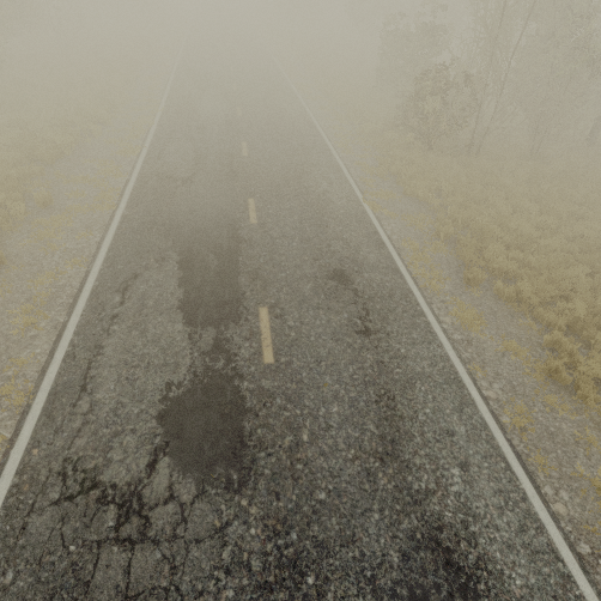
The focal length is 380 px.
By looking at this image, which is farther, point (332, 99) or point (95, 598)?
point (332, 99)

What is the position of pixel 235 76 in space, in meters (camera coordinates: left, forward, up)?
(4.10, 24.35, 14.08)

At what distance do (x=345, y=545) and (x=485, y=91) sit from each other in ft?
58.9

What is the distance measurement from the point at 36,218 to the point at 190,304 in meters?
5.93

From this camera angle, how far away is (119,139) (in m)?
15.2

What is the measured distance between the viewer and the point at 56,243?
9.60 m

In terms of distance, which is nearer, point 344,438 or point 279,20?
point 344,438

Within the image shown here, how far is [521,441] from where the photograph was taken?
6322mm

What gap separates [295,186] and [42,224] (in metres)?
7.28

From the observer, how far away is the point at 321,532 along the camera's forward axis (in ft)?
15.7

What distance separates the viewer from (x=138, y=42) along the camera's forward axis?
27.8m

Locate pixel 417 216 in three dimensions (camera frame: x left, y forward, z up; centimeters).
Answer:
(-374, 1229, 269)

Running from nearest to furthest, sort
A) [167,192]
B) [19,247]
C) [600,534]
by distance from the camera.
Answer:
[600,534], [19,247], [167,192]

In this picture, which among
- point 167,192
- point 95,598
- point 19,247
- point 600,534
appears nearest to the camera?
point 95,598

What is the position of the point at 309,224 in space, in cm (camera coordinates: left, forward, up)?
(-25, 1081, 213)

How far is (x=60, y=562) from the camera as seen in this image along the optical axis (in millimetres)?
4410

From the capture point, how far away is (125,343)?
7014mm

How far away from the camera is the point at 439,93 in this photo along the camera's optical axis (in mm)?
16138

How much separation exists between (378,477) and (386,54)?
89.7 ft

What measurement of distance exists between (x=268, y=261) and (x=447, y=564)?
6710mm

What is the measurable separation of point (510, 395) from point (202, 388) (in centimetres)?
558

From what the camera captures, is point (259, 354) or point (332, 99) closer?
point (259, 354)

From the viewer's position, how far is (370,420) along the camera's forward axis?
6111 mm
